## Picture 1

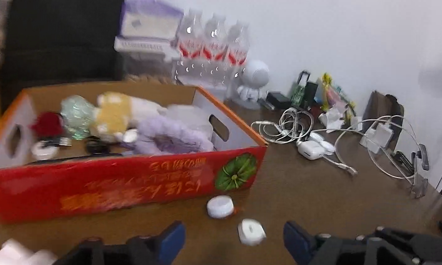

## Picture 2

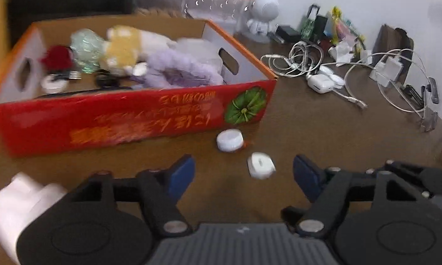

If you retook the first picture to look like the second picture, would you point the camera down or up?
Down
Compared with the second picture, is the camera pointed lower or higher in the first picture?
Higher
